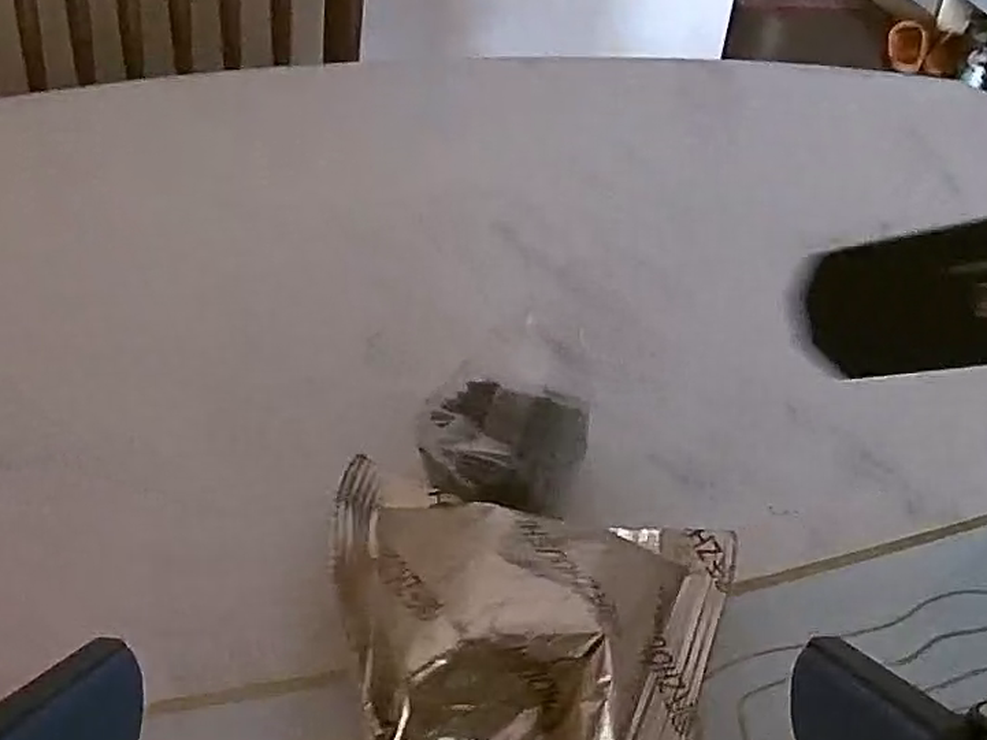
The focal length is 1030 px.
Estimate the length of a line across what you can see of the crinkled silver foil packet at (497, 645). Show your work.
Physical span ≈ 8.0 cm
Endpoints: (341, 612), (700, 688)
Apparent span = sqrt((700 - 341)^2 + (688 - 612)^2) = 367 px
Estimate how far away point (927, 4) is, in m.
2.310
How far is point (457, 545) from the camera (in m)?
0.226
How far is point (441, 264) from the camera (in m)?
0.347
